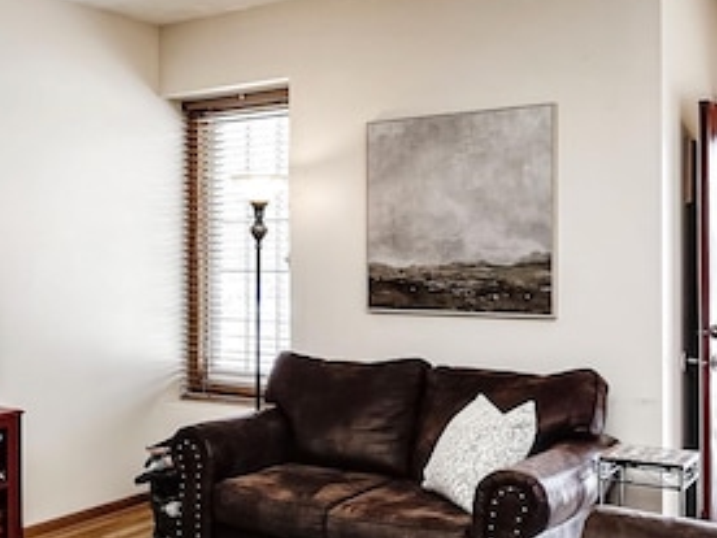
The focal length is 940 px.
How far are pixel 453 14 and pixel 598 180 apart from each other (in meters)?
1.09

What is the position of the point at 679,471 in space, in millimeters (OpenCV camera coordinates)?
(1184, 764, 3612)

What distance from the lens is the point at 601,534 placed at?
258cm

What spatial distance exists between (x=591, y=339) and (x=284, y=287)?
184 centimetres

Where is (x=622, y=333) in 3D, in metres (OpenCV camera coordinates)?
(1.13, 0.29, 4.21)

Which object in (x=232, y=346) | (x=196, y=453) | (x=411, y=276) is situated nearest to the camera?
(x=196, y=453)

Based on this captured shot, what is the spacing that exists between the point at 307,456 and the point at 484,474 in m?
1.05

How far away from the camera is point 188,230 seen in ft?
18.8

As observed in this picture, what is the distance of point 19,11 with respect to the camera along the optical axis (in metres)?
4.68

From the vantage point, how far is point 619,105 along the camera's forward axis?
13.9ft

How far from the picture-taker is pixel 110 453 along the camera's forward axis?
17.0ft

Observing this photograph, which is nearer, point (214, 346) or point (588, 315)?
point (588, 315)

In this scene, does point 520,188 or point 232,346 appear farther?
point 232,346

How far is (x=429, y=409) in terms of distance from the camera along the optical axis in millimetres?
4193

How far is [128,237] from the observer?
534 centimetres

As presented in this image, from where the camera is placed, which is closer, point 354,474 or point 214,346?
point 354,474

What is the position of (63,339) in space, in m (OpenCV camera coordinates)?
(-1.58, 0.37, 4.88)

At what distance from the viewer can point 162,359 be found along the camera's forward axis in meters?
5.57

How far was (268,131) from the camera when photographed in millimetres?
5526

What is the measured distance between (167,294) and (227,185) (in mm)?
754

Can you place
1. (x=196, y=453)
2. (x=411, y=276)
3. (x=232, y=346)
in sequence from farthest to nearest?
(x=232, y=346) → (x=411, y=276) → (x=196, y=453)

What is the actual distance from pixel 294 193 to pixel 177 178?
3.19 ft

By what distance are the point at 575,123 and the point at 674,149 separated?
436 mm
